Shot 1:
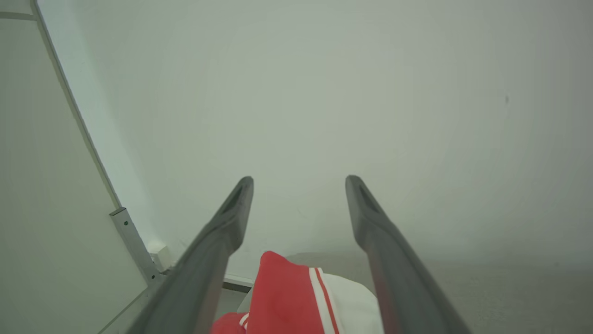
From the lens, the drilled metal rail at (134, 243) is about 70.6 cm away.
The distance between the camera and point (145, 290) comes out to 76.2 cm.
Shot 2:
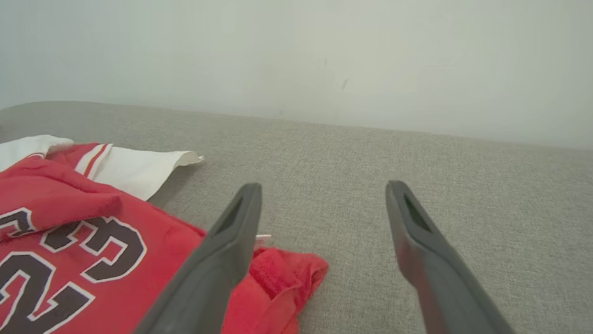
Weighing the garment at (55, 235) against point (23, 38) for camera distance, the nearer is the garment at (55, 235).
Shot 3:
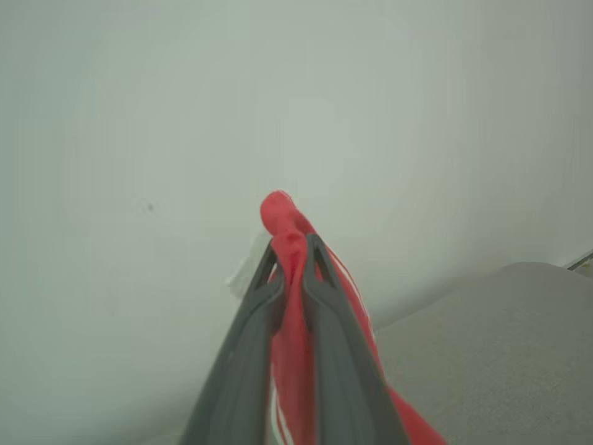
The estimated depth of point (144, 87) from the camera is 34.1 cm.
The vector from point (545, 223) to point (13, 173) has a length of 108.0 cm.
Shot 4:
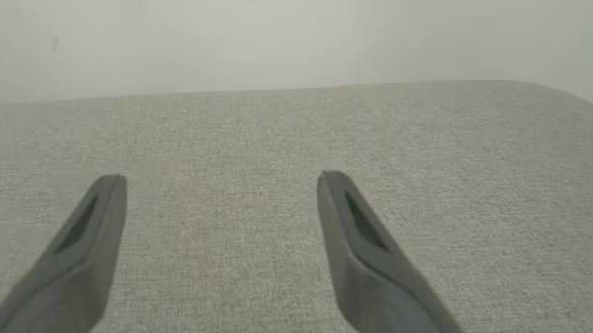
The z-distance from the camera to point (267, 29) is 50.8 cm.
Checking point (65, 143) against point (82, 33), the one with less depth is point (65, 143).
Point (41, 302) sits 6.9 cm from the camera.
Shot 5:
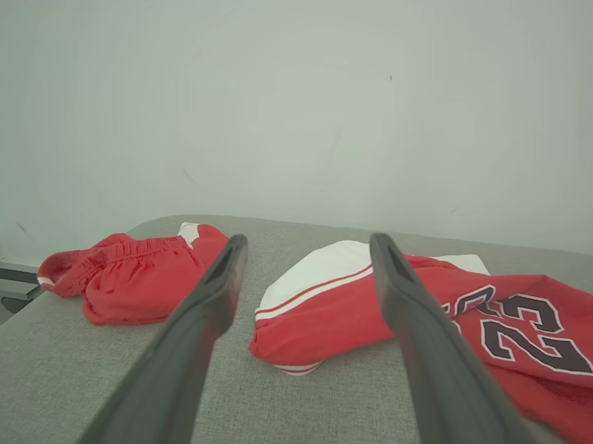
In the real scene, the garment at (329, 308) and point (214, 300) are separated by 18.7 cm, point to point.
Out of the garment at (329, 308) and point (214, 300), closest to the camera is point (214, 300).
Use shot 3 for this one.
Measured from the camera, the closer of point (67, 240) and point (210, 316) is point (67, 240).
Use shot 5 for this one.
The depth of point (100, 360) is 24.6 cm.
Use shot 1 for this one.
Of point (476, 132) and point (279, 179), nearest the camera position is point (476, 132).
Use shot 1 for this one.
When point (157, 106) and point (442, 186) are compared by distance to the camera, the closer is point (442, 186).
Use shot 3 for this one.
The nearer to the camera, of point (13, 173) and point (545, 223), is point (13, 173).
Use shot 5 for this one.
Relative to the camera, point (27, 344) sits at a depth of 26.2 cm.
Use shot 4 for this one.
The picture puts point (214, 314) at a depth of 18.4 cm.
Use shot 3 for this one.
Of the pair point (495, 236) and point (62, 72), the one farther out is point (495, 236).
